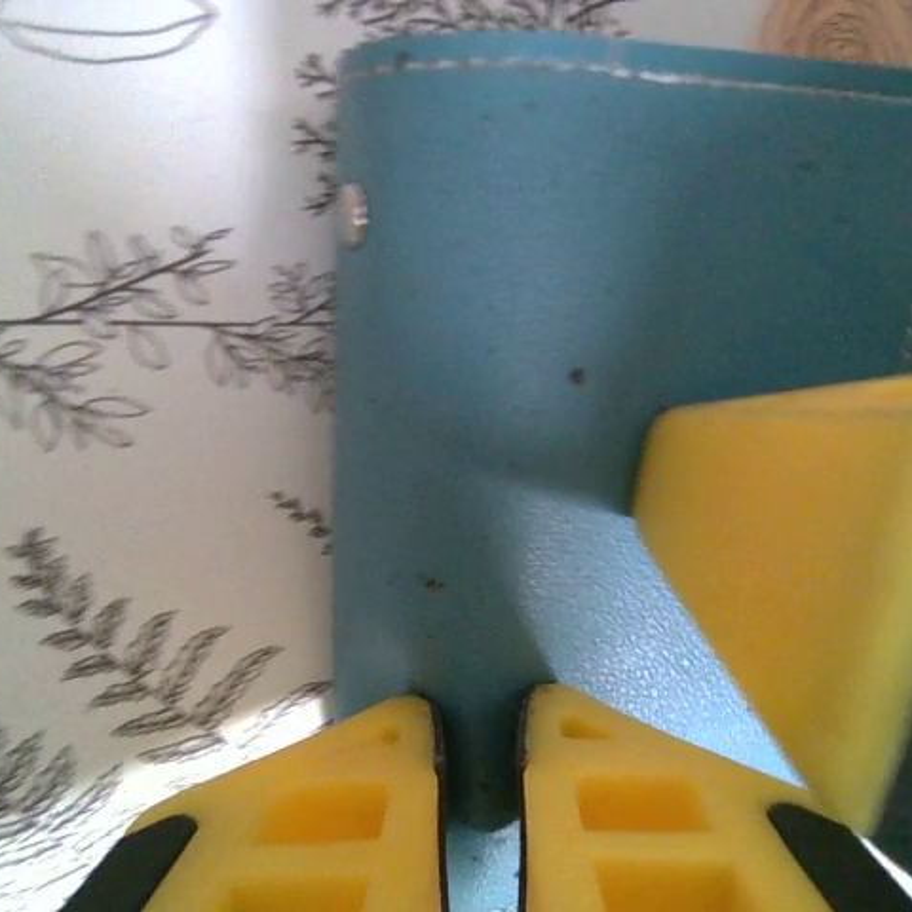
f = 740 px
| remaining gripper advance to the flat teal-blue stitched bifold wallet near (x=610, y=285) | 1 cm. |
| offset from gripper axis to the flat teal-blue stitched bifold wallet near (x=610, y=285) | Right 1 cm, up 5 cm. |
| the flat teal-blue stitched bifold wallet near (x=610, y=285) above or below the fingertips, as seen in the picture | Above. |
